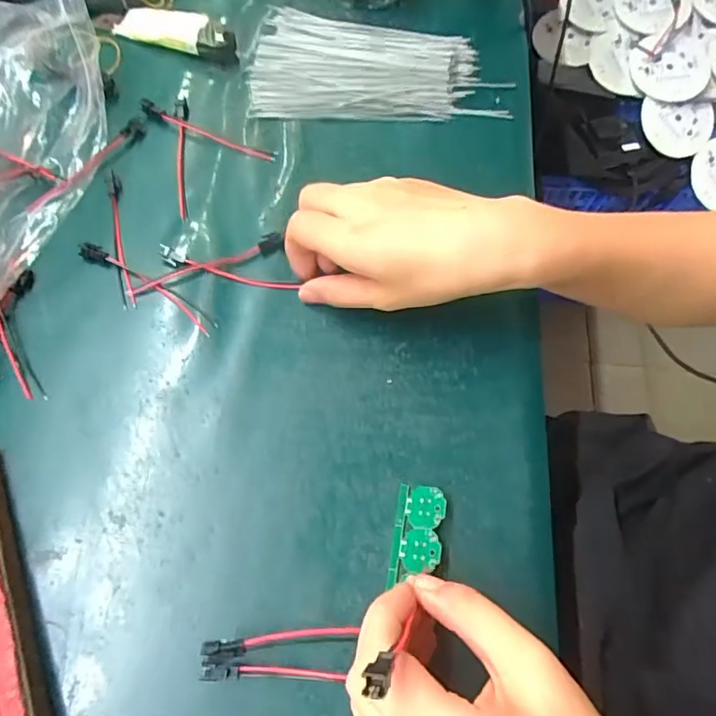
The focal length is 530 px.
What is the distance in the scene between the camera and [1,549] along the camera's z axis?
25.7cm

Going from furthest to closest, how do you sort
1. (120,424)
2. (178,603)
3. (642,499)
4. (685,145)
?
(685,145), (642,499), (120,424), (178,603)

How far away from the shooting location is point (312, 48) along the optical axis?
39.9 centimetres

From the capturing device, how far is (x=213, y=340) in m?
0.321

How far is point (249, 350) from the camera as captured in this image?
32.0cm

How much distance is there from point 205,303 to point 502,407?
19.0 cm

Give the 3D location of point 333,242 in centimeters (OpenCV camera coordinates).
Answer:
(-1.3, -6.0, 27.7)

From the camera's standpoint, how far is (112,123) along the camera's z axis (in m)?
0.368

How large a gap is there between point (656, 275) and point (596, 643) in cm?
23.5

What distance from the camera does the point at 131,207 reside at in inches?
13.84

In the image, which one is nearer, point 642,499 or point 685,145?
point 642,499

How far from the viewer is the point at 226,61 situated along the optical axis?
0.404 meters

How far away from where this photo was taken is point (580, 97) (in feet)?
2.698

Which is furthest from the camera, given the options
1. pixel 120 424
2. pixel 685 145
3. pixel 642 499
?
pixel 685 145

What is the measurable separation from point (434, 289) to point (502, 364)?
2.82 inches

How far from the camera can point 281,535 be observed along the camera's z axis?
0.920 ft

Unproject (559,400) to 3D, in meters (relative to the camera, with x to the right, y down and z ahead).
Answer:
(0.396, 0.083, 1.049)

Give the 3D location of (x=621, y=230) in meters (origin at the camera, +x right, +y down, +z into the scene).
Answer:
(0.153, -0.074, 0.309)

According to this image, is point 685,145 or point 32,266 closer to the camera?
point 32,266

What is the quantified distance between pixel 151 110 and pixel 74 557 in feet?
0.971

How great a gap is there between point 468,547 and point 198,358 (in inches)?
7.34

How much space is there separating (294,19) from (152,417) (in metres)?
0.321

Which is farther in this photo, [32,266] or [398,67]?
[398,67]
